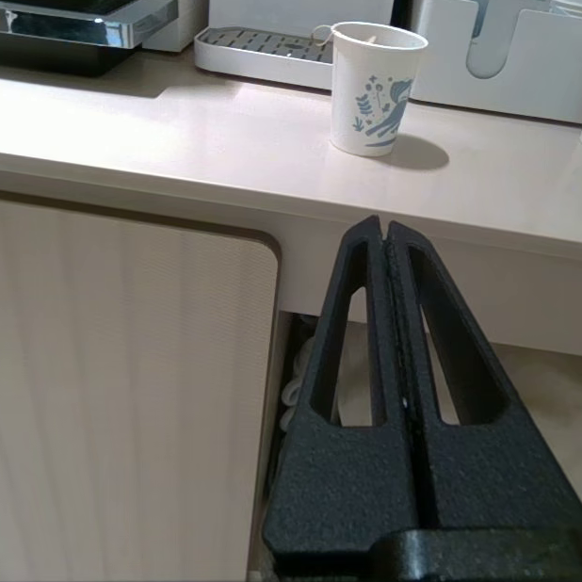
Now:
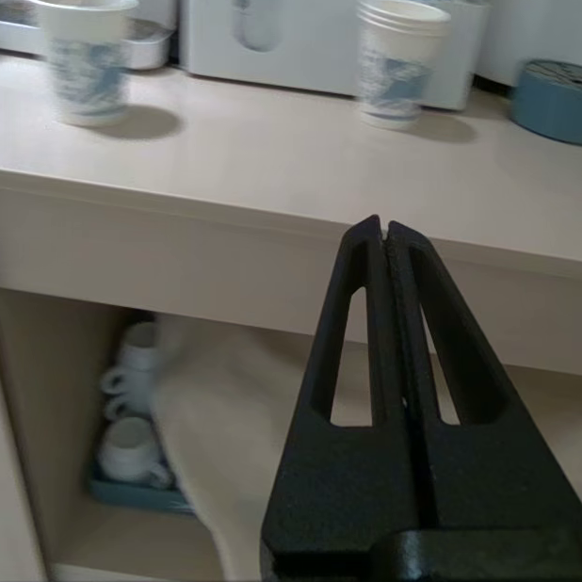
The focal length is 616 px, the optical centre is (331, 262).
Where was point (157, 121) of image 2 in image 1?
[423, 150]
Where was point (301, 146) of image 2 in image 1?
[559, 174]
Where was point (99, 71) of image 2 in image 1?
[393, 104]
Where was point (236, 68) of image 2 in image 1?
[457, 94]
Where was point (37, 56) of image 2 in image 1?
[264, 81]
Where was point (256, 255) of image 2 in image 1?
[559, 283]
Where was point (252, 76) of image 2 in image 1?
[471, 102]
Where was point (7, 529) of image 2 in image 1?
[225, 538]
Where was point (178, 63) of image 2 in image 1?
hidden
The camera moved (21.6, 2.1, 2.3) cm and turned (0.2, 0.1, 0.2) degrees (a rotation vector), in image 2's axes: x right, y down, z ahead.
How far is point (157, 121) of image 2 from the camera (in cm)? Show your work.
Same point in image 1: (423, 150)
Lens distortion: small
Corrected for the turn = (423, 150) rotated by (-0.2, -0.1, -0.2) degrees = (421, 152)
Disparity in x = 421 - 157 = 264 px
Pixels from centre = 421 - 331 = 90 px
Depth = (focal length * move right - pixels from centre * move ahead) / disparity = (616 * 21.6 - 90 * 2.3) / 264 = (13305.6 - 207) / 264 = 13098.6 / 264 = 49.6 cm
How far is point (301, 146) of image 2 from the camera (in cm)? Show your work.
Same point in image 1: (559, 174)
Lens distortion: small
Corrected for the turn = (559, 174) rotated by (-0.2, -0.1, -0.2) degrees = (557, 175)
Disparity in x = 557 - 301 = 256 px
Pixels from centre = 557 - 331 = 226 px
Depth = (focal length * move right - pixels from centre * move ahead) / disparity = (616 * 21.6 - 226 * 2.3) / 256 = (13305.6 - 519.8) / 256 = 12785.8 / 256 = 49.9 cm
